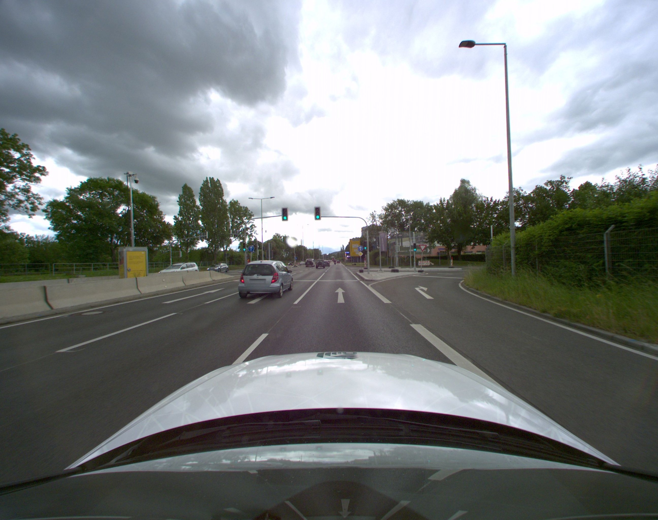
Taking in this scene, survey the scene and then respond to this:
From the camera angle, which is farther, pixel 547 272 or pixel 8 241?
pixel 8 241

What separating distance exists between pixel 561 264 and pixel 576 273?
700 mm

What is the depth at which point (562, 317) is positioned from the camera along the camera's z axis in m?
5.92

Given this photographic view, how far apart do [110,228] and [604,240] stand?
154 ft

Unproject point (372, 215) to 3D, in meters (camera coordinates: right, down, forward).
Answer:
(11.01, -12.05, 69.42)

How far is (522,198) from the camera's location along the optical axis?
48.2 metres

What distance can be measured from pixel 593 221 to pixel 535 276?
8.25 ft

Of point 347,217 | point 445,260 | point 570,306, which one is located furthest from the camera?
point 445,260

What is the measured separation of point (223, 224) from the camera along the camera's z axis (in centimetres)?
5718

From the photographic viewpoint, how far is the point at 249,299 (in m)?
9.89

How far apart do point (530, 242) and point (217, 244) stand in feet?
190

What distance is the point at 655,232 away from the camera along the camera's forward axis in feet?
21.8

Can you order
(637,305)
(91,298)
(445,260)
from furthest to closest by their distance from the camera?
(445,260)
(91,298)
(637,305)

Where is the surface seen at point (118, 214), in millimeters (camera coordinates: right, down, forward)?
(-36828, -7413, 42101)

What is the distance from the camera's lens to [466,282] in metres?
14.0

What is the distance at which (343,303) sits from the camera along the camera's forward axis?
346 inches

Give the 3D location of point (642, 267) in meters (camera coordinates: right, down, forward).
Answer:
(8.70, 0.25, 6.94)

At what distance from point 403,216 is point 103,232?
187 ft

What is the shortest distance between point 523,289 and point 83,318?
43.8ft

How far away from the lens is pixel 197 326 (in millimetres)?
5941

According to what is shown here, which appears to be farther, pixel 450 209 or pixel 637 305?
pixel 450 209

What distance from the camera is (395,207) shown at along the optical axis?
54044mm

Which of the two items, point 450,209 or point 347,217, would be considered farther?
point 450,209
